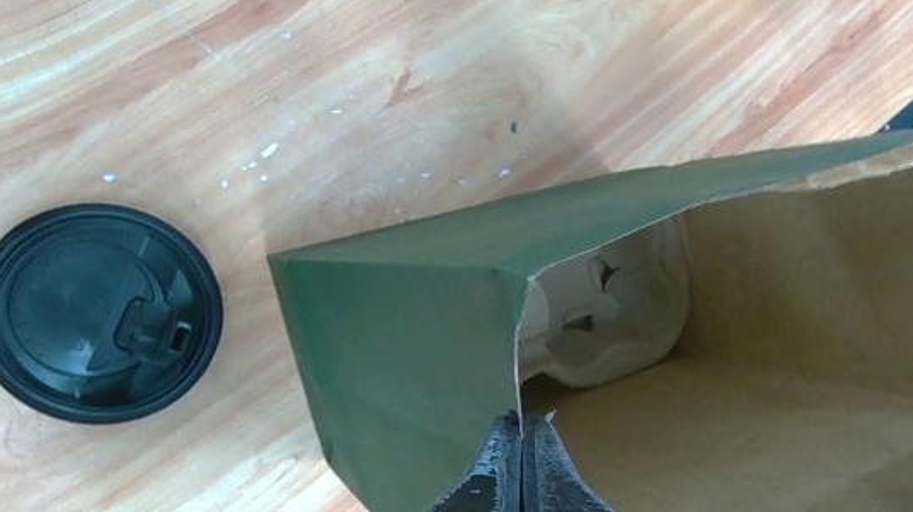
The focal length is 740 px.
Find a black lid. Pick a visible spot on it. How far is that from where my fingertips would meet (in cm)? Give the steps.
Where the fingertips would meet: at (522, 428), depth ~ 14.9 cm
Black lid: at (97, 313), depth ~ 31.2 cm
Ahead = object depth - fingertip depth = 31.2 - 14.9 = 16.3 cm
Right of the fingertips ~ -18.3 cm
Down from the fingertips ~ -2.9 cm
Total distance = sqrt(ahead**2 + right**2 + down**2) = sqrt(16.3**2 + (-18.3)**2 + (-2.9)**2) = 24.7 cm
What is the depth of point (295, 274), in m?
0.305
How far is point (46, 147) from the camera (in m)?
0.307
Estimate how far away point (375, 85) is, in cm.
37.0
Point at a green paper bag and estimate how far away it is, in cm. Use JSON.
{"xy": [799, 455], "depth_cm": 27.0}
